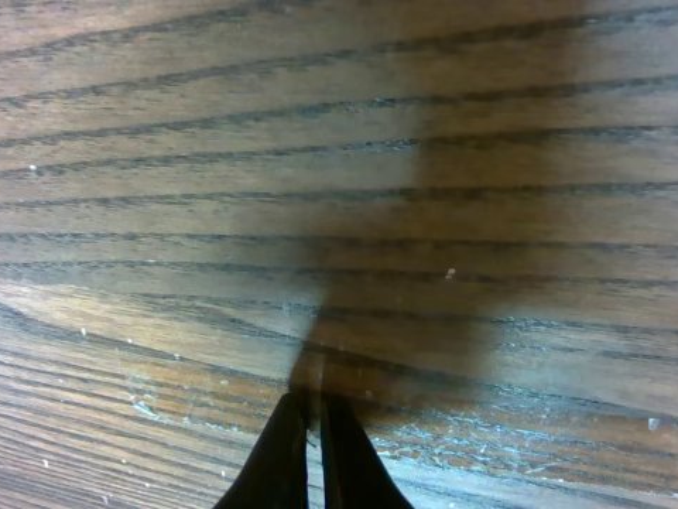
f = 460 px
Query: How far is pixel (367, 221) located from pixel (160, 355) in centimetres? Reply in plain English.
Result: My estimate is 5.9 cm.
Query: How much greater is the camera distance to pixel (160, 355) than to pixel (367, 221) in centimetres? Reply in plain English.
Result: The gap is 2.5 cm.
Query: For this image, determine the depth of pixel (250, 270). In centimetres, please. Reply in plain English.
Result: It's about 8.6 cm away.
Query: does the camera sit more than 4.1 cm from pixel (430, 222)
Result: yes
